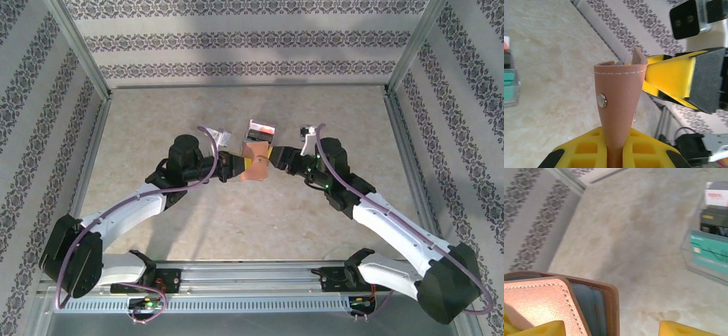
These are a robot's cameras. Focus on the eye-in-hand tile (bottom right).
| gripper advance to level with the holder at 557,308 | 16 mm |
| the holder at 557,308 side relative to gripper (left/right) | left |
